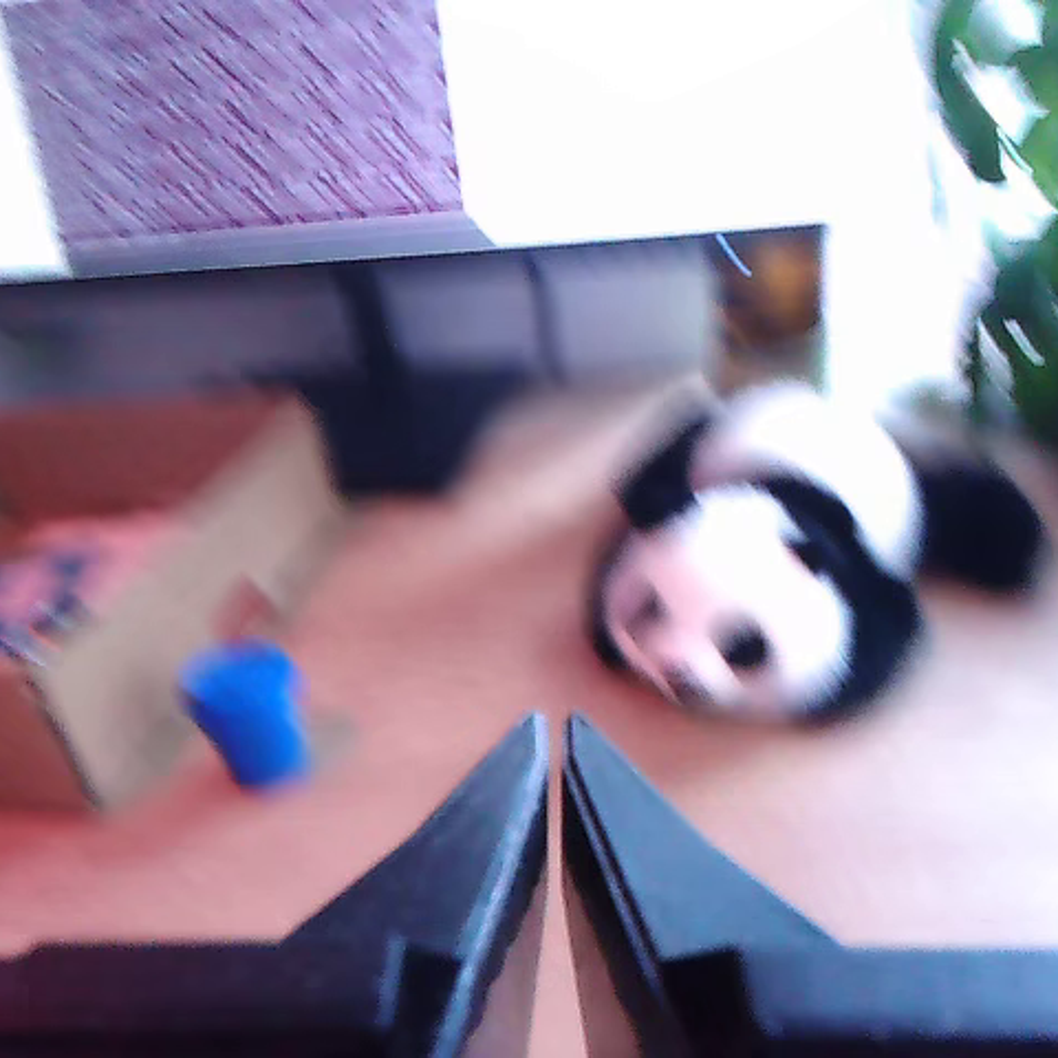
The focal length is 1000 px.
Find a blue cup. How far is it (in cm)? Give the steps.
Position in the image: (250, 710)
Edge pixels: (229, 644), (270, 788)
Size in the image = sqrt((270 - 229)^2 + (788 - 644)^2) = 150 px
Actual size: about 5.1 cm
Depth = focal length * actual size / size in the image = 1000 * 5.1 / 150 = 34.0 cm
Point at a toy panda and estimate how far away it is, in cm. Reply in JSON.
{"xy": [785, 576], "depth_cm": 31.2}
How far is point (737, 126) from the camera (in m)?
0.42
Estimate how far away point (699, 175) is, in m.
0.43
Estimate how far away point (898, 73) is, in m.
0.45
